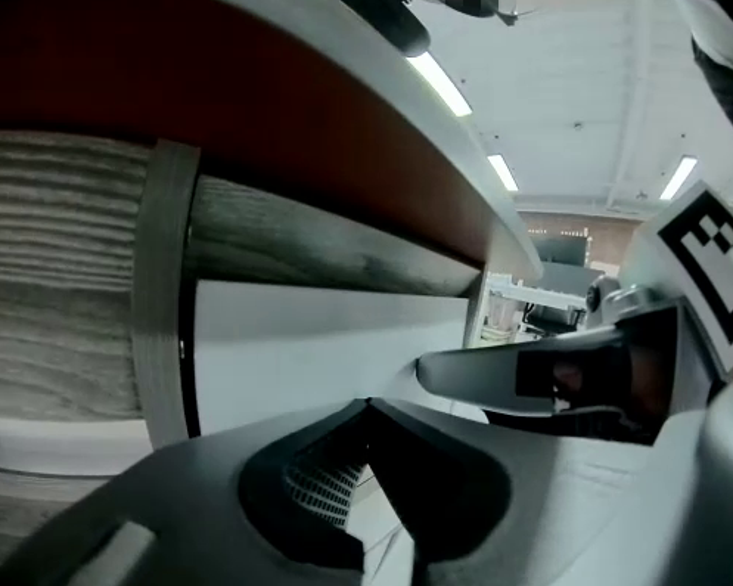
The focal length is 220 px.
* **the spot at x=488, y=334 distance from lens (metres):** 2.0
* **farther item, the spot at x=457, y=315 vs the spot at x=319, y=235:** spot at x=457, y=315
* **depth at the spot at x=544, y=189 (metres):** 3.4
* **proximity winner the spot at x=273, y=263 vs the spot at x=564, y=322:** spot at x=273, y=263
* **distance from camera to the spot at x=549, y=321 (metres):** 1.9
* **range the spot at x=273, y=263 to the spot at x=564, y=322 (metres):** 2.8
